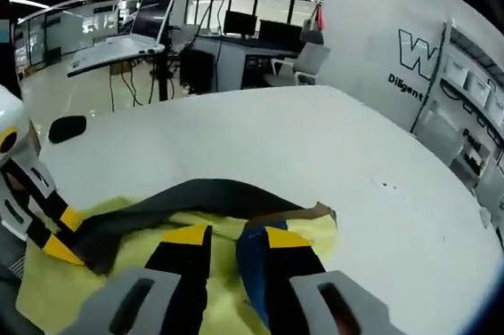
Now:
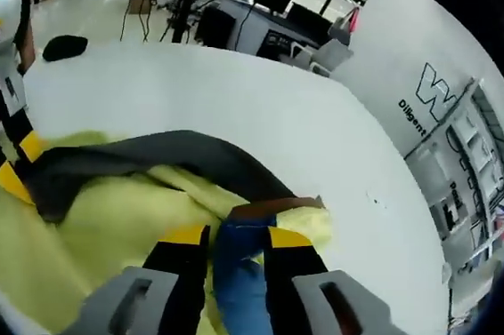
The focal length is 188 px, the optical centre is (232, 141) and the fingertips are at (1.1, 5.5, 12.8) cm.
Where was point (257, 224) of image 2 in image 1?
[259, 231]
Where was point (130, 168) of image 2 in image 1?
[157, 219]
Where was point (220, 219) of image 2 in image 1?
[234, 240]
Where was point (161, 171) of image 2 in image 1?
[180, 217]
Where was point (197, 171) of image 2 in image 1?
[210, 210]
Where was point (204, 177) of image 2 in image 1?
[217, 213]
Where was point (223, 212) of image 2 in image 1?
[237, 235]
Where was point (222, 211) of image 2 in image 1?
[235, 234]
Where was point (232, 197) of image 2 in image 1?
[242, 222]
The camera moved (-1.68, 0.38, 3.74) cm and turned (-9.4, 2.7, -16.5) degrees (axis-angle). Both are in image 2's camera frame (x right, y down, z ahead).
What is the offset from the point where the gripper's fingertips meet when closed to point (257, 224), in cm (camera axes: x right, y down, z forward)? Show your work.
Same point in image 1: (259, 231)
Lens distortion: small
Corrected for the turn = (259, 231) rotated by (9.4, -2.7, 16.5) degrees = (228, 198)
Parallax in x = 228 − 257 = -29 px
Pixels from centre = 228 − 232 = -4 px
Depth = (focal length × move right − pixels from centre × move ahead) / parallax = (188 × (-1.68) − (-4) × 3.74) / (-29) = (-315.84 − (-14.96)) / (-29) = -300.88 / (-29) = 10.4 cm
Right of the camera ≈ 1.4 cm
Down from the camera ≈ 5.0 cm
Offset = (right, down, depth) − fingertips = (1.4, 5.0, 10.4) − (1.1, 5.5, 12.8) = (0.3, -0.5, -2.4) cm
Would closing now pinch that exact spot? yes
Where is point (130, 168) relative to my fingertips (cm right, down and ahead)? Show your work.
Same point in image 1: (157, 219)
Lens distortion: too large to triangulate
Estimated depth ≈ 13.6 cm
Right of the camera ≈ -8.4 cm
Down from the camera ≈ 2.2 cm
Offset = (right, down, depth) − fingertips = (-8.4, 2.2, 13.6) − (1.1, 5.5, 12.8) = (-9.5, -3.3, 0.8) cm
Would closing now pinch that exact spot? no
